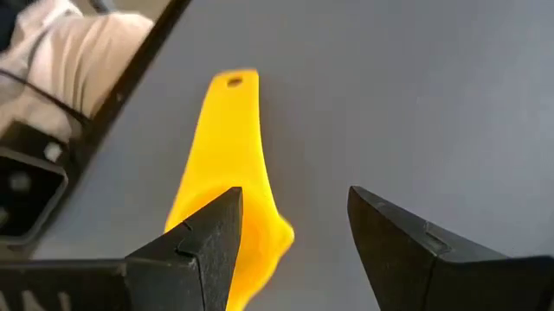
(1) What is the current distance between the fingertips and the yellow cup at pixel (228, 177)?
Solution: 3.0 cm
